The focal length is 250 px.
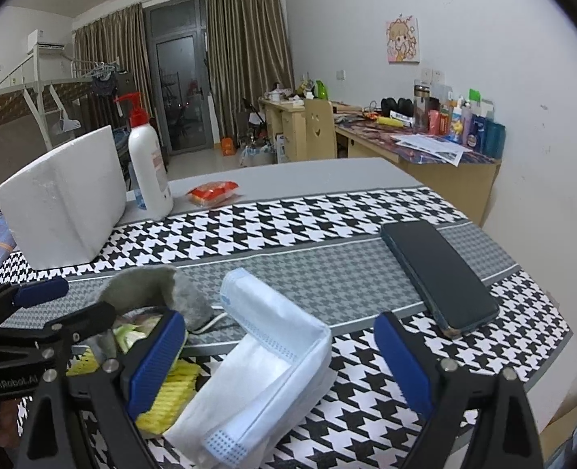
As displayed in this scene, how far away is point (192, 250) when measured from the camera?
11.06 inches

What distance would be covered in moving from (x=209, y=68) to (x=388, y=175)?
3594 millimetres

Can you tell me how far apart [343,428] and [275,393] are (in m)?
0.068

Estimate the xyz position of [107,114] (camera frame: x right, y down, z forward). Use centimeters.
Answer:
(-271.5, -186.6, 271.3)

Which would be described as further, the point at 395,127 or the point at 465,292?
the point at 395,127

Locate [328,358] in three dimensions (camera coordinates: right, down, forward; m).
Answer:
(0.022, 0.066, 0.120)

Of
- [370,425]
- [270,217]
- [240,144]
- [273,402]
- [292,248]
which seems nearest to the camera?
[273,402]

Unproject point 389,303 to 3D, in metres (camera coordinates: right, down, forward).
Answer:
(0.091, 0.061, 0.204)

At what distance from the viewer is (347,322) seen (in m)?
0.191

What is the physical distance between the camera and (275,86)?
307.9 centimetres

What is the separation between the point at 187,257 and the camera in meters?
0.270

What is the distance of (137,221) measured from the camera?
0.350 meters

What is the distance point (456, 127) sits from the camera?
78.3 cm

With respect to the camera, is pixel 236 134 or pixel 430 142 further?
pixel 236 134

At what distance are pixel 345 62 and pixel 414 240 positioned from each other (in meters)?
2.105

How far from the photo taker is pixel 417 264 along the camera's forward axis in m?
0.225

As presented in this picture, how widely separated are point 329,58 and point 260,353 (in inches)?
102.21

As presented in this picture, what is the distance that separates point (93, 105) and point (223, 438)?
4389 millimetres

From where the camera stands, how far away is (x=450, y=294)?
18.8cm

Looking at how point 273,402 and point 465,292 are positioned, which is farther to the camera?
point 465,292

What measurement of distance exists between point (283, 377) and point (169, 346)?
55mm

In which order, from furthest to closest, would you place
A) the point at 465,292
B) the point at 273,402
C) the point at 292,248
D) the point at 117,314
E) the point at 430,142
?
the point at 430,142 → the point at 292,248 → the point at 465,292 → the point at 117,314 → the point at 273,402

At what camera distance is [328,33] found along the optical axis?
178.7 centimetres
